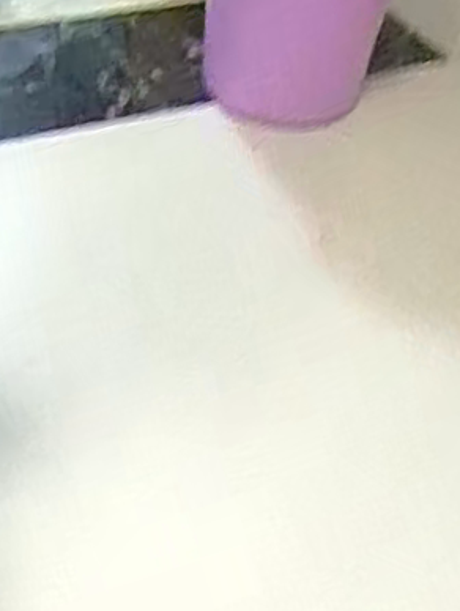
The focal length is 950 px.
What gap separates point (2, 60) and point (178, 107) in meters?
0.267

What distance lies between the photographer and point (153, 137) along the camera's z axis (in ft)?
3.874

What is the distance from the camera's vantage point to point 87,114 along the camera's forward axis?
1.176 m

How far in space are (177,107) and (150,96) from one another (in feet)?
0.122

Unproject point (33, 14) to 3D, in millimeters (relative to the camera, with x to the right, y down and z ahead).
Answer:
(-272, -397, 1323)

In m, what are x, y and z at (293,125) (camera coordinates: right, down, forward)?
(0.073, -0.215, 1.183)

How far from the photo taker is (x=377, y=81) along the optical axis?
1.245 metres

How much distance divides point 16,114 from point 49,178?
0.090 metres

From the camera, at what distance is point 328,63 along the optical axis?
44.53 inches

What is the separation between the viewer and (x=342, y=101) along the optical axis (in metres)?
1.172

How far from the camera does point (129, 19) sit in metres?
1.348

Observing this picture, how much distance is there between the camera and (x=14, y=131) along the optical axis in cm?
114.0

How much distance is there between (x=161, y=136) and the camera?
1.183m

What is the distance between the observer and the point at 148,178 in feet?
3.850

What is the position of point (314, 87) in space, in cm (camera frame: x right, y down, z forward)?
(9.5, -25.3, 115.7)

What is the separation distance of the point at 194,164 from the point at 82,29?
0.292 meters
